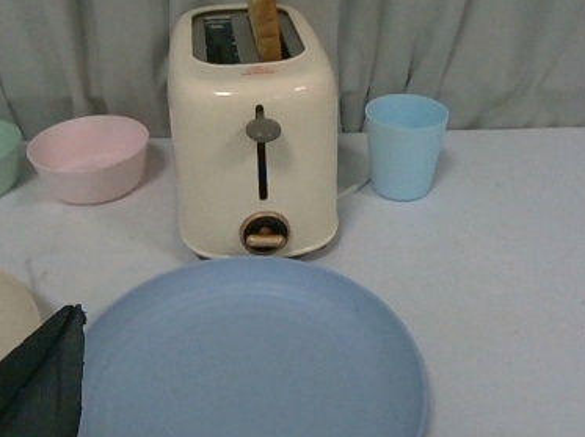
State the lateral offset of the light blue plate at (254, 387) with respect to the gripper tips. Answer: 15 millimeters left.
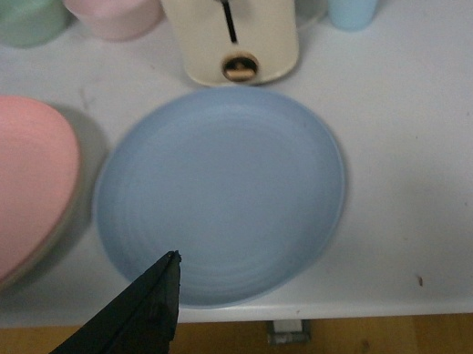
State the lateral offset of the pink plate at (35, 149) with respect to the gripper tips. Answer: 277 millimeters left.
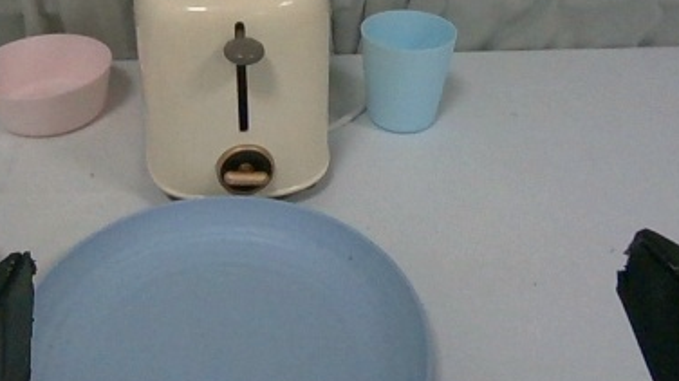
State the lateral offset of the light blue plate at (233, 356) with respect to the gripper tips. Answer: 13 millimeters left.
